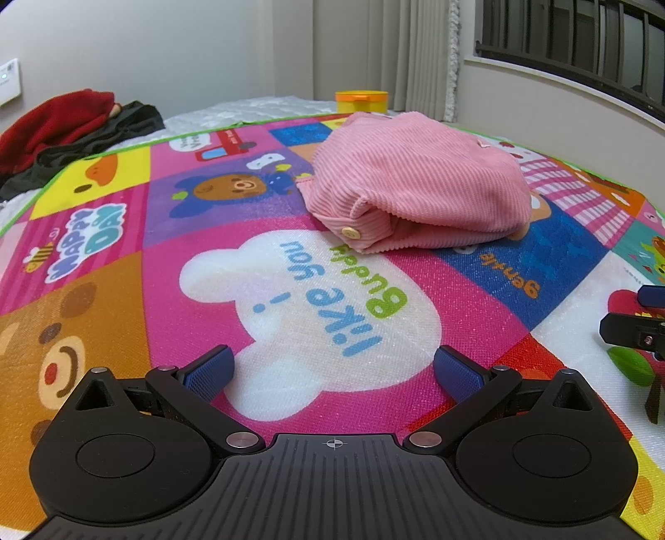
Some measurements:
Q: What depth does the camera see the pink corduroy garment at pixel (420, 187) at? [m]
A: The depth is 0.189 m.
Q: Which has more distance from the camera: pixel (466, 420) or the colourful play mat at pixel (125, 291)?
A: The colourful play mat at pixel (125, 291) is further away.
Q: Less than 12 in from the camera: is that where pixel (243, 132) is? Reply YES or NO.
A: NO
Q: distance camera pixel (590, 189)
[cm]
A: It's roughly 34.6 cm from the lens.
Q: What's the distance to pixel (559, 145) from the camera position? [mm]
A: Pixel (559, 145) sits about 1006 mm away.
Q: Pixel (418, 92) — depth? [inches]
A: Looks like 52.6 in.
